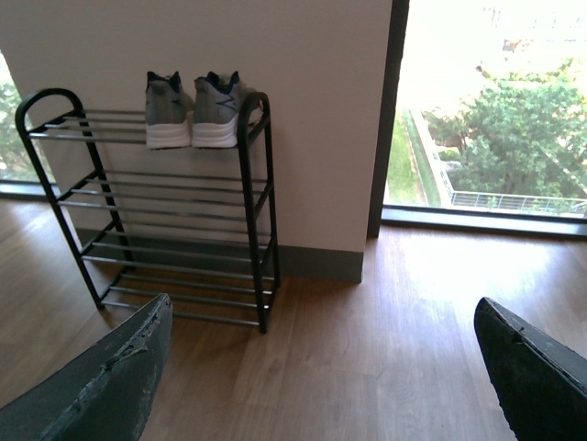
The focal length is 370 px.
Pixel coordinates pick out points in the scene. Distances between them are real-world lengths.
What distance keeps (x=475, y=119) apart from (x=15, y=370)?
4.776 feet

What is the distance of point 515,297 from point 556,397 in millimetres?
1143

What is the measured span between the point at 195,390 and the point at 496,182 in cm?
113.5

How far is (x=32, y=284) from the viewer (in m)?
1.136

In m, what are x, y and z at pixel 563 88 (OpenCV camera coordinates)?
(0.784, -0.395, 1.051)

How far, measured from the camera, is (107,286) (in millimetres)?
1052

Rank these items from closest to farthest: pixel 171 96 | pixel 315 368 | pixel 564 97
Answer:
pixel 171 96 < pixel 315 368 < pixel 564 97

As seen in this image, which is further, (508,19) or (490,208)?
(490,208)

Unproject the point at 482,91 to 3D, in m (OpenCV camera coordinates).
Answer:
(0.570, -0.402, 1.092)

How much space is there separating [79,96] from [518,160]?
128.6 cm

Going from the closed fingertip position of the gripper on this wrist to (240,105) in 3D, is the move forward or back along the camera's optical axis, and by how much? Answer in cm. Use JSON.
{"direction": "forward", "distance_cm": 57.5}

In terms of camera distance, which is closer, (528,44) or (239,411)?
(239,411)

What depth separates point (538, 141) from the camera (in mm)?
1154

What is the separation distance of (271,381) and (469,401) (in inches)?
17.14

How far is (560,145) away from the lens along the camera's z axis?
115.4 centimetres

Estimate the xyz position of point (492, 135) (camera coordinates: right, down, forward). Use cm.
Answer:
(63.8, -28.6, 116.1)

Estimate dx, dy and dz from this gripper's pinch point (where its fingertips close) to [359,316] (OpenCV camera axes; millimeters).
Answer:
(169, 222, 872)

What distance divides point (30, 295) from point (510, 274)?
1.467 metres

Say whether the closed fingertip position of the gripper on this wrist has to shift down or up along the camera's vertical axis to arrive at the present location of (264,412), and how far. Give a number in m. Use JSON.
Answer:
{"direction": "down", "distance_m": 0.382}

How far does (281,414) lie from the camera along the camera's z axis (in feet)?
2.546

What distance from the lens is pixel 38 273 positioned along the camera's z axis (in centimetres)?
117.5

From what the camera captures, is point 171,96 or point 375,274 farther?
point 375,274

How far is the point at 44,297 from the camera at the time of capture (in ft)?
3.560

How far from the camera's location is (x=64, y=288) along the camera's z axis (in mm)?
1114

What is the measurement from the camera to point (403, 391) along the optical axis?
80.6cm

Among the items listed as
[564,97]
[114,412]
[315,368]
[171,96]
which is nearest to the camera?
[114,412]

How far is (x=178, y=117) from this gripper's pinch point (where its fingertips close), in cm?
67.0
